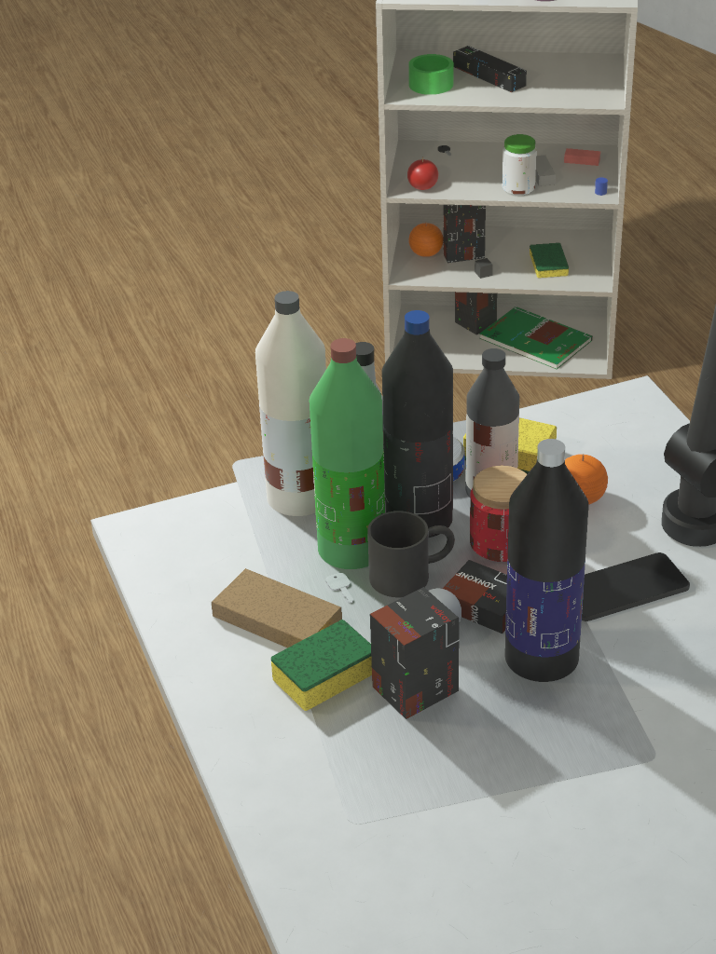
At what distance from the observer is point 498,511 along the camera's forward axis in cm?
217.6

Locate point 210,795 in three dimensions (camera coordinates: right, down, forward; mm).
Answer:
(-163, 351, 1935)

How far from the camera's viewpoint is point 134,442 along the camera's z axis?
3836mm

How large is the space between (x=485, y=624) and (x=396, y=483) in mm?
223

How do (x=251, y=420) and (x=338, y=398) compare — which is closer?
(x=338, y=398)

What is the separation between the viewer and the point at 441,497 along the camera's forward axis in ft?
7.353

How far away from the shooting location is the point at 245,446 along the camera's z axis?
3810 mm

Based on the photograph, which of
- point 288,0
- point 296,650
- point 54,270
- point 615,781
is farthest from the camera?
point 288,0

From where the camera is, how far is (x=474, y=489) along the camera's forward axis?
2.191 meters

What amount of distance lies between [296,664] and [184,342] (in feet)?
7.213

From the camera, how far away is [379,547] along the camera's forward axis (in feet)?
7.025

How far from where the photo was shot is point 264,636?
2128 mm

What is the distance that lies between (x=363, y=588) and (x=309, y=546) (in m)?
0.108

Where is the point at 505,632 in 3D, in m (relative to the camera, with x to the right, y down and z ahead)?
(0.174, 0.182, 2.065)

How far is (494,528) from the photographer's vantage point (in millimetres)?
2190

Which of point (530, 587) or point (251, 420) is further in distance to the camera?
point (251, 420)

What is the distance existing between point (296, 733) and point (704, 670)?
0.485m
